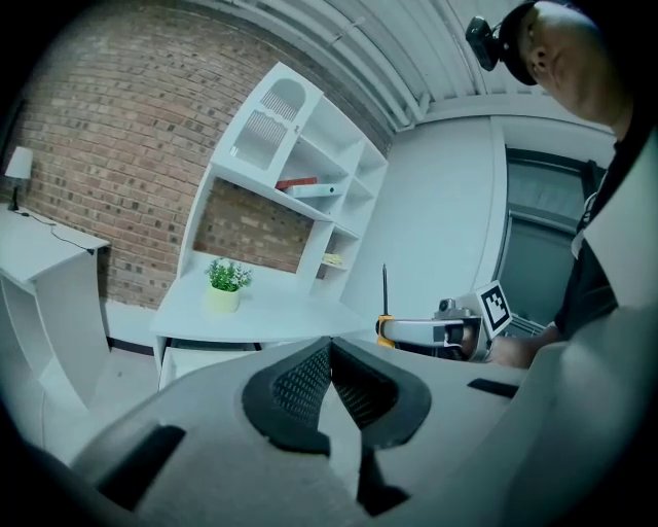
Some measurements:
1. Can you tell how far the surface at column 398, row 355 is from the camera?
Roughly 6.8 centimetres.
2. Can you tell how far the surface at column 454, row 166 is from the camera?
Roughly 94.8 centimetres.
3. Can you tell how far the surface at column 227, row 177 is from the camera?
Roughly 65.9 centimetres.
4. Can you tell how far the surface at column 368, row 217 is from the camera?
Roughly 110.3 centimetres.
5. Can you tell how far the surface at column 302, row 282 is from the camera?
Roughly 102.0 centimetres.
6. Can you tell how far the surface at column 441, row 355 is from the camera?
Roughly 15.8 centimetres.
